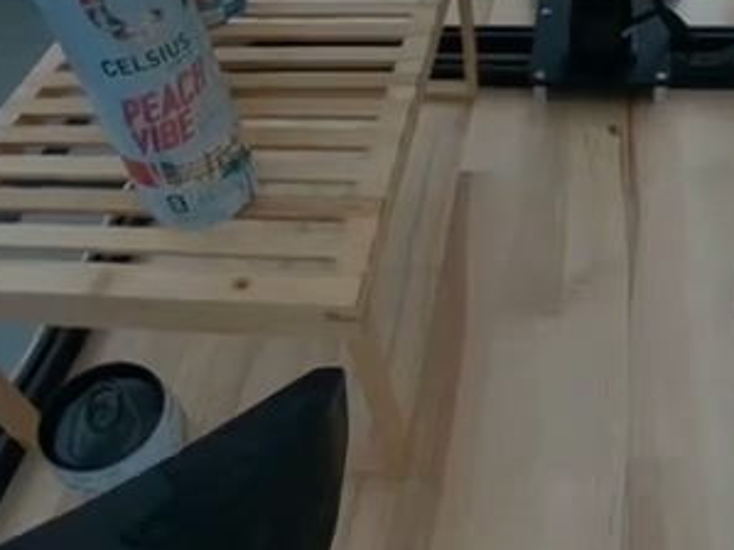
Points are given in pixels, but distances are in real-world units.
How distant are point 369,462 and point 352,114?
0.691 feet

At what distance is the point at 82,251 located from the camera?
16.50 inches

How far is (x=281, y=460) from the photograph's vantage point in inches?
3.15

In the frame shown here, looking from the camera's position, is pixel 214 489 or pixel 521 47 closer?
pixel 214 489

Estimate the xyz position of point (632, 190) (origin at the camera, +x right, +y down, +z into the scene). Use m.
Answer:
(0.213, -0.068, 0.613)

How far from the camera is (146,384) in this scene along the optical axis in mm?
373

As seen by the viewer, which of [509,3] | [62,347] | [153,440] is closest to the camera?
[153,440]

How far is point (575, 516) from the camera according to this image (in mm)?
445

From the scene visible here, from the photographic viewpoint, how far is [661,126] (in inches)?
25.85

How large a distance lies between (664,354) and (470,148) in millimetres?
262

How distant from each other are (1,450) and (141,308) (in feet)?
0.707

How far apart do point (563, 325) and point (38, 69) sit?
378 millimetres

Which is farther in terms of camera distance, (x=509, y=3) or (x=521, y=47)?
(x=509, y=3)

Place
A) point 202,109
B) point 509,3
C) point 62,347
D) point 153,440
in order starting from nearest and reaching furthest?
point 153,440
point 202,109
point 62,347
point 509,3

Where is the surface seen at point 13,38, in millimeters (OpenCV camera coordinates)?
(-1130, -772, 2802)

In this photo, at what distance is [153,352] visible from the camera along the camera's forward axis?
0.592 meters

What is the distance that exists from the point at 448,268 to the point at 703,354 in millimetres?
195

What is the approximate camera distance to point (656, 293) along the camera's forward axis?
0.540 meters

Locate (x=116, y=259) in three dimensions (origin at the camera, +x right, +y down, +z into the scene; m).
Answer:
(-0.122, -0.008, 0.424)

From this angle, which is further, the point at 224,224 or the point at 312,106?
the point at 312,106

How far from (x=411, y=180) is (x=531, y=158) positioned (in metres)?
0.103

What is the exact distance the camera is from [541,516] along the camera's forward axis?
0.450 m

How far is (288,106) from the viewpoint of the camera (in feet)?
1.537
